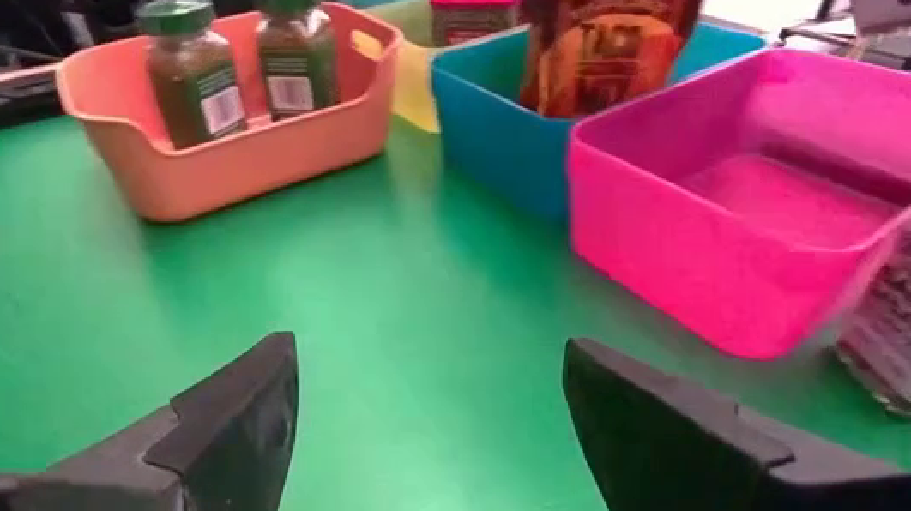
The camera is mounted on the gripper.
remaining end effector advance to the long pink plastic tray at 740,189:
23 cm
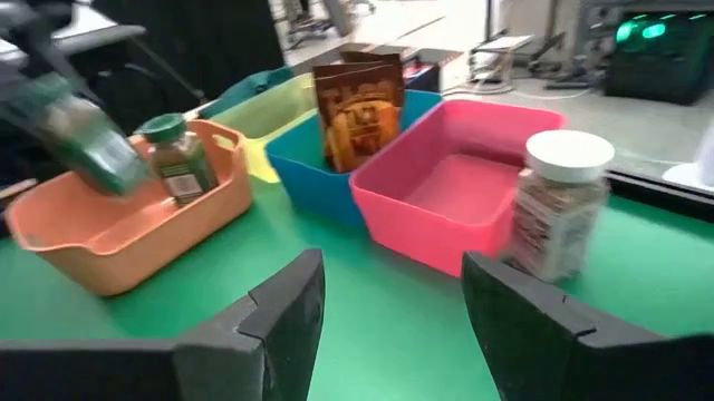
remaining end effector advance to the pink tray at 435,185:
28 cm
